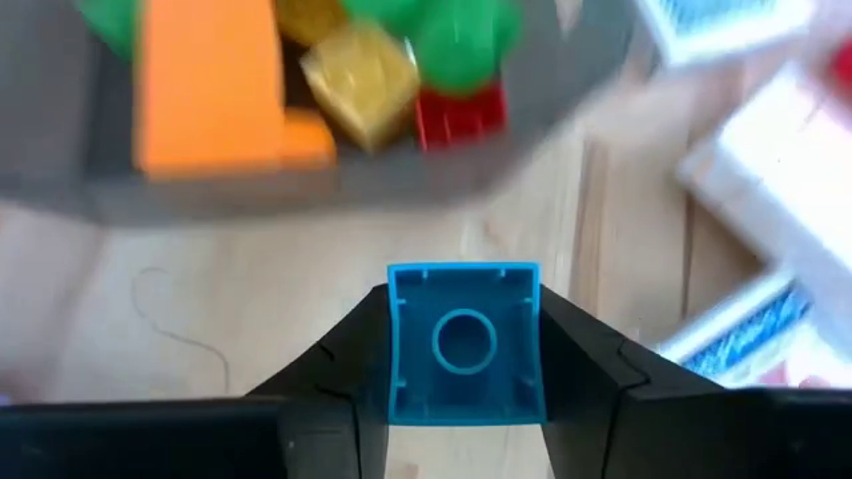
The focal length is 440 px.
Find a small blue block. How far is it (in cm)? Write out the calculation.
Pixel: (466, 366)
Opposite edges: (467, 264), (467, 425)
Span in the image = 425 - 264 = 161 px
Real span ~ 3.5 cm
Distance from the camera = focal length * real span / span in the image = 440 * 3.5 / 161 = 9.6 cm
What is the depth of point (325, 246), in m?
0.181
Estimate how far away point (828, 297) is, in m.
0.151
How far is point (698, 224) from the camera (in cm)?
18.4
